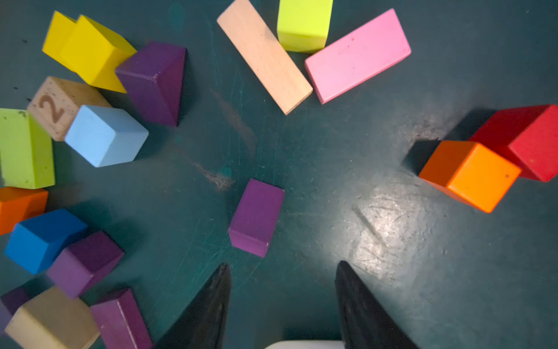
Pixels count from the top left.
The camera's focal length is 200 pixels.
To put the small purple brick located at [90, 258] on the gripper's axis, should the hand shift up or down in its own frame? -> down
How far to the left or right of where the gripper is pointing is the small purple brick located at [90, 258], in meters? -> left by 0.150 m
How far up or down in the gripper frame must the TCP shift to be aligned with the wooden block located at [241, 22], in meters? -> up by 0.109 m
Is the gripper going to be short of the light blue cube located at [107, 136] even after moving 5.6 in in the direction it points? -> no
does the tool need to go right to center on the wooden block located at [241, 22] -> no
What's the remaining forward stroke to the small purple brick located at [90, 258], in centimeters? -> around 4.4 cm
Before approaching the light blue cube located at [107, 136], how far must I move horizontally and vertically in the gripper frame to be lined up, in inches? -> left by 4.7 in, up by 1.8 in
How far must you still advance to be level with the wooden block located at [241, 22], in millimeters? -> around 93 mm
